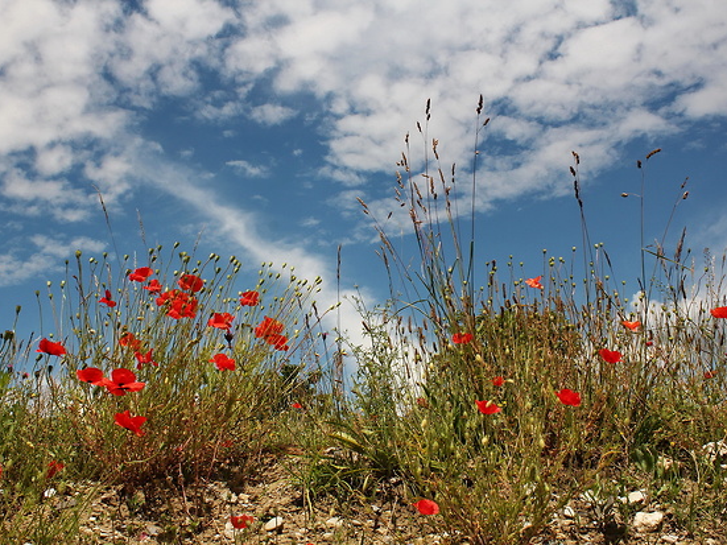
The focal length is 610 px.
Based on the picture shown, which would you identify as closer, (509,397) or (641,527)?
(641,527)

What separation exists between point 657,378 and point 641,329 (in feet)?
0.90

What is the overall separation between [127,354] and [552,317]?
2.30 meters

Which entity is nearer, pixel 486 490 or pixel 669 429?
pixel 486 490

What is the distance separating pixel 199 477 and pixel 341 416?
0.78m

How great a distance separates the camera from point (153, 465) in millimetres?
2952

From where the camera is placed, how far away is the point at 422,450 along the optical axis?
273cm

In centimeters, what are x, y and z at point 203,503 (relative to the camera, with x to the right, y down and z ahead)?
(-73, 106, 281)

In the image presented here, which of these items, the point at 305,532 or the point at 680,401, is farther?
the point at 680,401

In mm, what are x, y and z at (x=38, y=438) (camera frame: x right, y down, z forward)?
(-1537, 789, 2931)

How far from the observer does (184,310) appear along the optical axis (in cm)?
302

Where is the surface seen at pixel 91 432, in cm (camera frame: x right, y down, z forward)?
(-133, 78, 302)

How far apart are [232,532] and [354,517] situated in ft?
1.71

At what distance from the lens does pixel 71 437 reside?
10.2 feet

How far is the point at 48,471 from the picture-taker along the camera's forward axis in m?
2.70

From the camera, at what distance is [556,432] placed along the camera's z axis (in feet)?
9.49

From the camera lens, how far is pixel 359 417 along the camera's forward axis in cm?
327

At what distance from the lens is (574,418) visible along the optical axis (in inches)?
109

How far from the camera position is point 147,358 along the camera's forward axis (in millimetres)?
2894

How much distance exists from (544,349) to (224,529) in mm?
1759

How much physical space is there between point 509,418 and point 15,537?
85.0 inches
